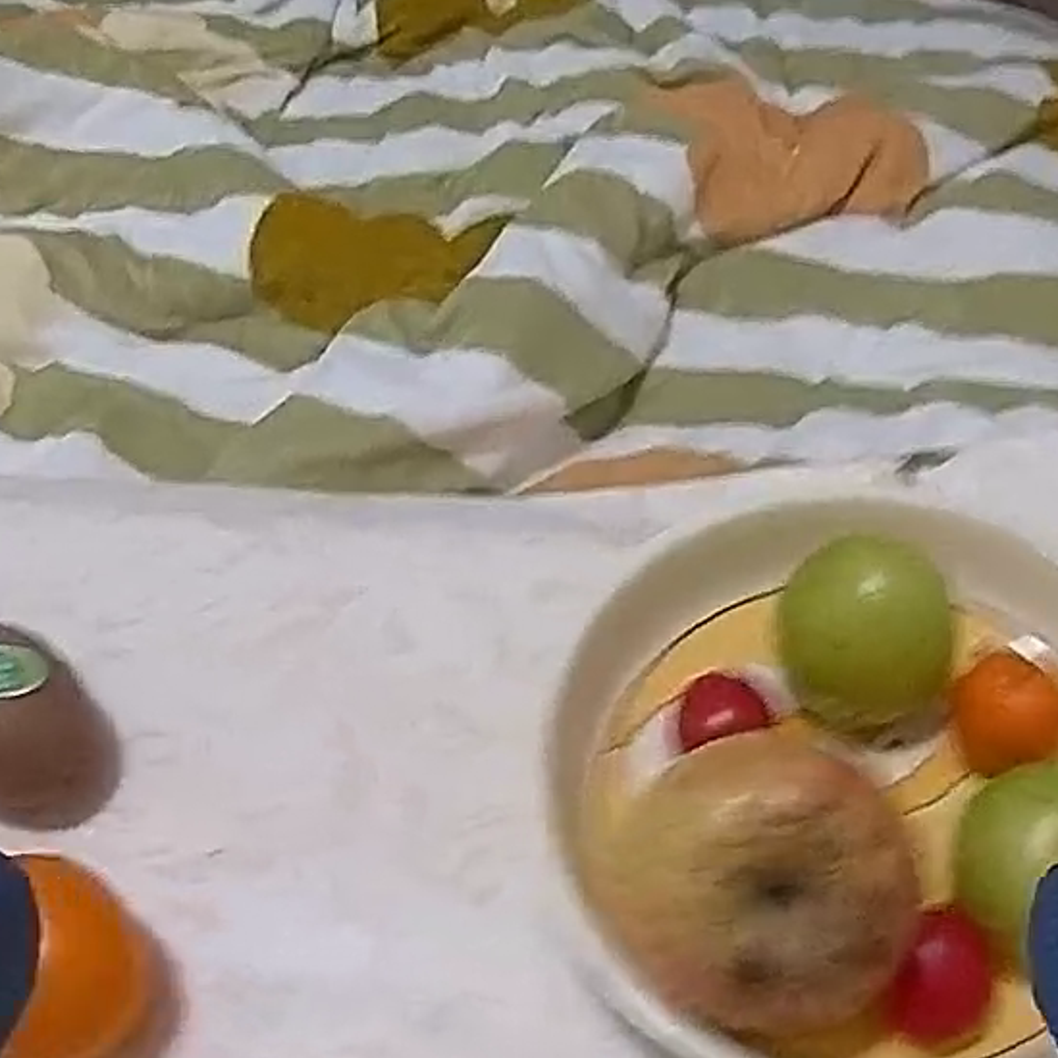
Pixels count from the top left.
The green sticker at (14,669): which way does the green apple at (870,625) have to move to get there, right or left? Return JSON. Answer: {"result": "left"}
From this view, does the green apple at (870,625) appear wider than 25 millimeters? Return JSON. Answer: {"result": true}
